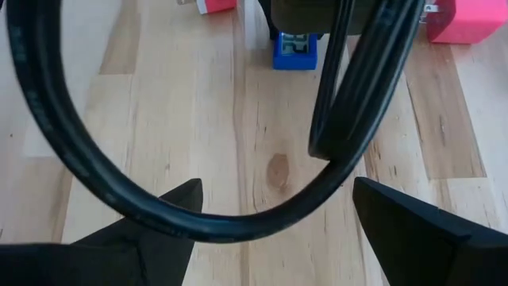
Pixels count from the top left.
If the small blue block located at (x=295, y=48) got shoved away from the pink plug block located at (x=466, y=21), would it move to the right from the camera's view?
no

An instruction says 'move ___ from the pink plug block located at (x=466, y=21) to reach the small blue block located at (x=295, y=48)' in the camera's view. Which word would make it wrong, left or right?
right

